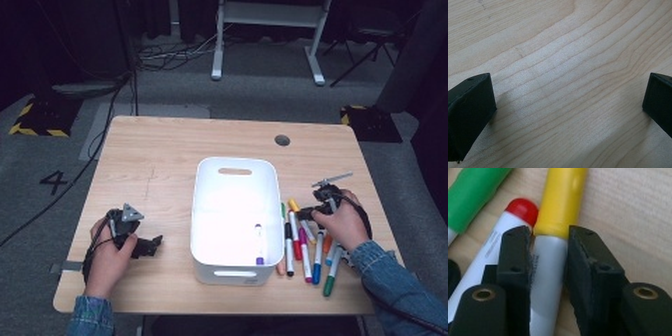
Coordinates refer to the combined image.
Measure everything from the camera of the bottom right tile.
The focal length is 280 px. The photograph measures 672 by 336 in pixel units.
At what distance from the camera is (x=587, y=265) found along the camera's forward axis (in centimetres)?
7.5

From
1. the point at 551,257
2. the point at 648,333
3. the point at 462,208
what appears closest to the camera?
the point at 648,333

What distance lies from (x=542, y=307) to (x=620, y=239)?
0.164 ft

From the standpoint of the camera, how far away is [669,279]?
0.117 meters

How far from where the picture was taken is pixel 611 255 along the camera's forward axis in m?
0.078

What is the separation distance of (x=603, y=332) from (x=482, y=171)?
0.080m

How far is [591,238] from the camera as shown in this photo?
3.39 inches

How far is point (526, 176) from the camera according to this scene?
127 millimetres

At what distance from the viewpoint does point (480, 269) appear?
10.6 centimetres

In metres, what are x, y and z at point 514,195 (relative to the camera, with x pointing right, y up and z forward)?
(-0.021, 0.026, 0.126)

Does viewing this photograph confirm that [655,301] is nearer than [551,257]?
Yes

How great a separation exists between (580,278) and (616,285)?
0.011 m

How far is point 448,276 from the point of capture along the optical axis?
11.0cm

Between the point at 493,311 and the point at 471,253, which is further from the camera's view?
the point at 471,253

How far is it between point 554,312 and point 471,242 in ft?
0.187

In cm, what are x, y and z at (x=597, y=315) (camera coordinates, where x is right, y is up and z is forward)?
(0.9, -1.6, 7.6)

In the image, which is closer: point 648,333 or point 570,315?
point 648,333

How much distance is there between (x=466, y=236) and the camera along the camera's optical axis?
0.125 m

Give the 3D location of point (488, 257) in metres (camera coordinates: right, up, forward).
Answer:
(-0.027, -0.002, 0.102)

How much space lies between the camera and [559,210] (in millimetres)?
90

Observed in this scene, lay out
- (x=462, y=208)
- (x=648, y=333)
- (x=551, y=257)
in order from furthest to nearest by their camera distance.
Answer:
(x=462, y=208)
(x=551, y=257)
(x=648, y=333)

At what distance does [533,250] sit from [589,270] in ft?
0.081
